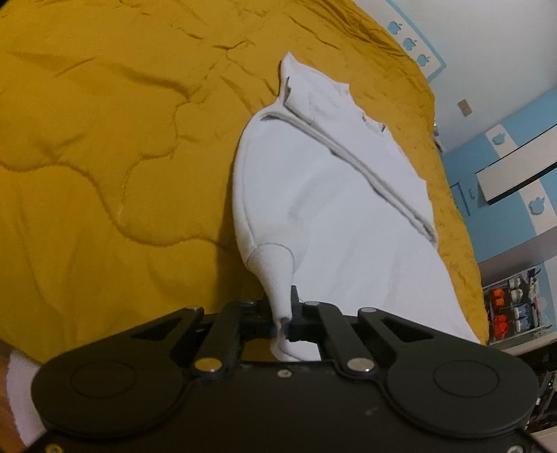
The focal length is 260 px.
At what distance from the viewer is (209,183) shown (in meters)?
0.221

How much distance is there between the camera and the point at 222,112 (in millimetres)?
274

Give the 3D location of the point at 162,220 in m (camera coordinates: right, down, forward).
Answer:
(-0.090, -0.006, 0.175)

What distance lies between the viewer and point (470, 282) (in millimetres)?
626

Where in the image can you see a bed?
(104,157)

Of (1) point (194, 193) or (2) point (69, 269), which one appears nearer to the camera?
(2) point (69, 269)

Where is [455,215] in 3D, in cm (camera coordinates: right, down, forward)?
(62.9, -5.2, 81.4)

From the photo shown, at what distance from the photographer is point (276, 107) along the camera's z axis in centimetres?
33.7

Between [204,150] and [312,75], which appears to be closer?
[204,150]

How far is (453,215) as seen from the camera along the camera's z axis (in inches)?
31.29

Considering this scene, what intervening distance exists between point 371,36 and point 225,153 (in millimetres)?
1473

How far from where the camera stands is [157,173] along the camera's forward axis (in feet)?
0.619

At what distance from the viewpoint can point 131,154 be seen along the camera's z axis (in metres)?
0.176

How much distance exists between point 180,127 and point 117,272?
154mm

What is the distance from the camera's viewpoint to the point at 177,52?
0.835 feet

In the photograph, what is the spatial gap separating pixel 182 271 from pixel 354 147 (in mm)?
367

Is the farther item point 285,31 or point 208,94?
point 285,31

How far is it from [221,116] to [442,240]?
22.33 inches
